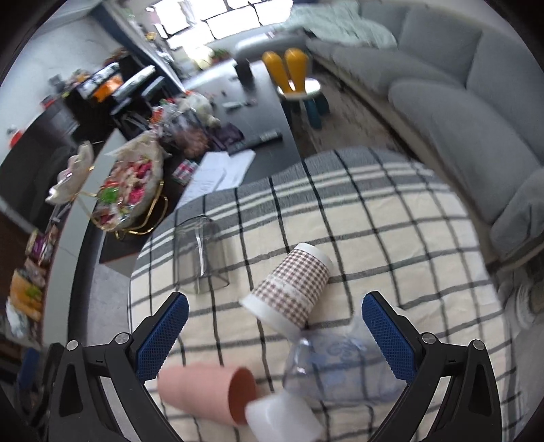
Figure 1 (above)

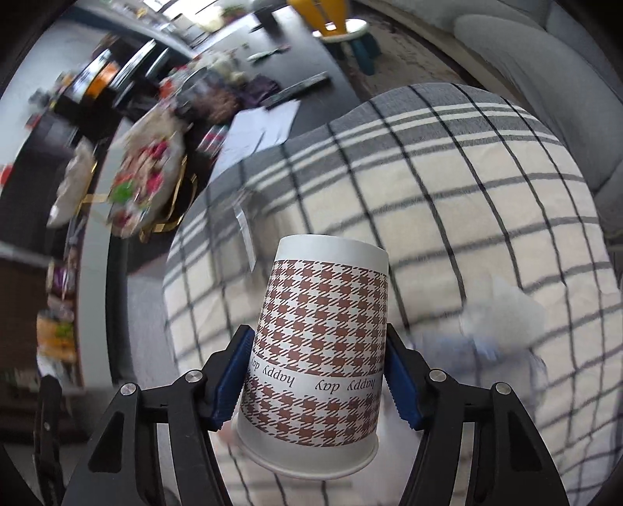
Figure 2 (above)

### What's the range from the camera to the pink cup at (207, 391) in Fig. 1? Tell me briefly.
Somewhere near 6.0 inches.

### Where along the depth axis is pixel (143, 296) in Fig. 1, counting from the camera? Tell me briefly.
About 11.7 inches from the camera.

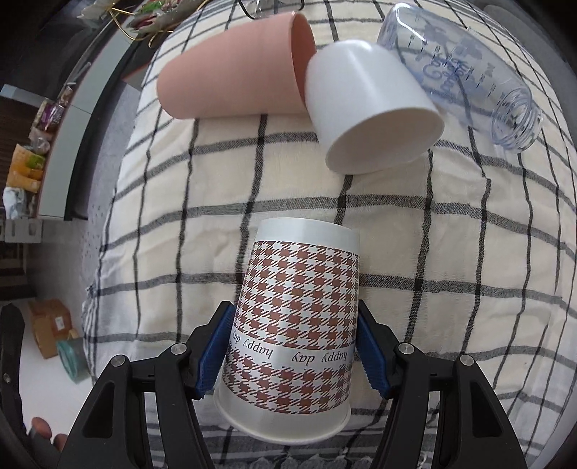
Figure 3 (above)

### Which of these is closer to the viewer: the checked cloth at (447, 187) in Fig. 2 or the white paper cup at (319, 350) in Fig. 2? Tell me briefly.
The white paper cup is closest.

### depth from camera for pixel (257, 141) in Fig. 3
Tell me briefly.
Estimated at 5.7 inches.

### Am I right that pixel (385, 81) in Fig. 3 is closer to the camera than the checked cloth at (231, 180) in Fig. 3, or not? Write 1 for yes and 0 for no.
1

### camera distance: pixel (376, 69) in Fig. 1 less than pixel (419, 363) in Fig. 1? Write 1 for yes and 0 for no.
0

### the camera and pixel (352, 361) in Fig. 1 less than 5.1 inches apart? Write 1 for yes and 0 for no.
0

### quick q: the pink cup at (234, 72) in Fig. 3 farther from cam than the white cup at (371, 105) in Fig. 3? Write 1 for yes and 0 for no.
1

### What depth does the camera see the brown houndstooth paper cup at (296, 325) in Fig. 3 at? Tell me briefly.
Roughly 3.0 inches.

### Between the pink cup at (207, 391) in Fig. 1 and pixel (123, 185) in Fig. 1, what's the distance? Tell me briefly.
Close to 22.5 inches.

